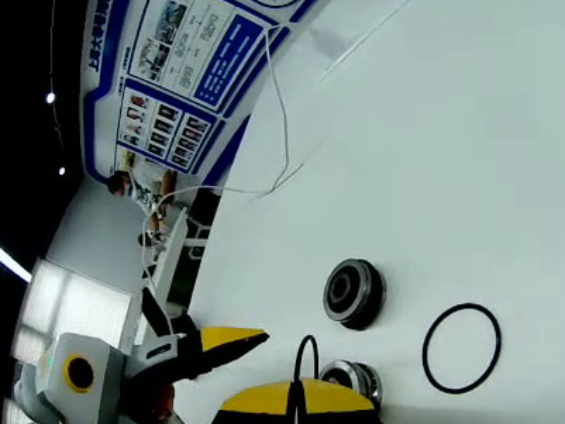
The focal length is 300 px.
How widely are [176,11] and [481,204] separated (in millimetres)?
2511

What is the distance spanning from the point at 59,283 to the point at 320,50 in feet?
15.288

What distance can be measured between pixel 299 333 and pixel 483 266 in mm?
159

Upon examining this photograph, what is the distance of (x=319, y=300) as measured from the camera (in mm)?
227

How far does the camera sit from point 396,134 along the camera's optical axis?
22.9 centimetres

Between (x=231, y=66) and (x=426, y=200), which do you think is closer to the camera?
(x=426, y=200)

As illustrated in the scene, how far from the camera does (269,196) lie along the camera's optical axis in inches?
17.51

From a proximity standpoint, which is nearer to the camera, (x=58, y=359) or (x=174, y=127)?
(x=58, y=359)

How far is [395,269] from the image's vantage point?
6.76 inches

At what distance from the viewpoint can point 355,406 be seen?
74mm

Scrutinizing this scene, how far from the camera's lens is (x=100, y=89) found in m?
2.589

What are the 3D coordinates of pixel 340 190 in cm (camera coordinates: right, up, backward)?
(5.3, 2.0, -27.1)

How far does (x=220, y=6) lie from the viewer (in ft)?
5.931

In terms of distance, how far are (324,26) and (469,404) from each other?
2.706 feet

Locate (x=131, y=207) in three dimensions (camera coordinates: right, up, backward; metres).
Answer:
(-2.383, 0.108, -4.296)

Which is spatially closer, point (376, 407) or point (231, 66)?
point (376, 407)

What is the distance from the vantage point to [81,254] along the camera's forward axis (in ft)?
12.217

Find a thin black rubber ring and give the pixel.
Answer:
(302, 359)
